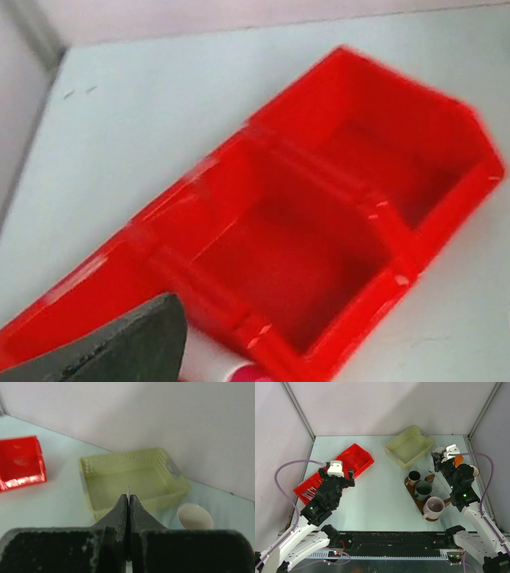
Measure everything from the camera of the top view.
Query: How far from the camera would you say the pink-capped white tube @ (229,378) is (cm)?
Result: roughly 35.8 centimeters
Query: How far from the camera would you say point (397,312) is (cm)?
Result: roughly 42.7 centimeters
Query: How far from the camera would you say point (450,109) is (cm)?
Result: roughly 44.1 centimeters
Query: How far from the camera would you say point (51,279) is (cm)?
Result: roughly 52.2 centimeters
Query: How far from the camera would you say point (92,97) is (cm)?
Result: roughly 66.2 centimeters
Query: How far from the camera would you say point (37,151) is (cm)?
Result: roughly 62.7 centimeters
